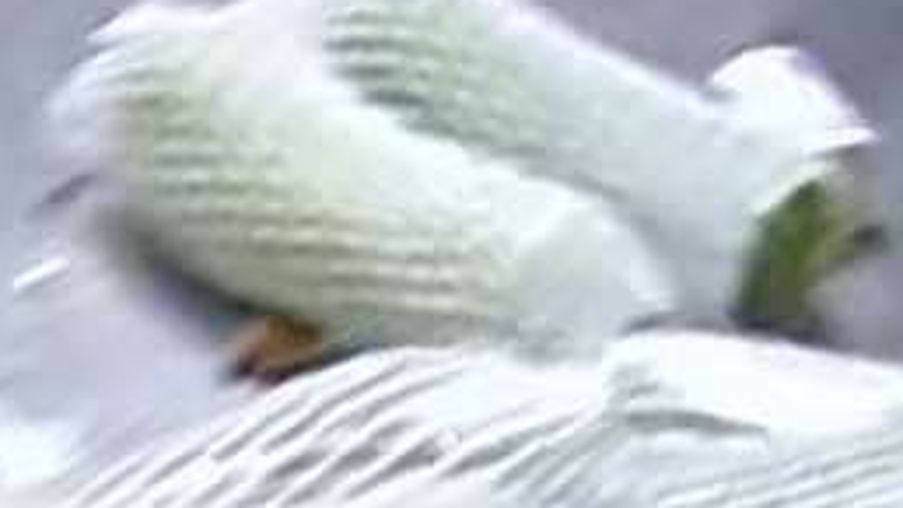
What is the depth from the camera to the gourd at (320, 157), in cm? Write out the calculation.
Opposite edges: (103, 24), (656, 321)
True size parallel to the image plane ≈ 20.2 cm
Apparent size = √((656 − 103)² + (321 − 24)²) = 628 px
Focal length ≈ 2770 px
Distance from the camera = focal length × true size / apparent size = 2770 × 20.2 / 628 = 89.1 cm
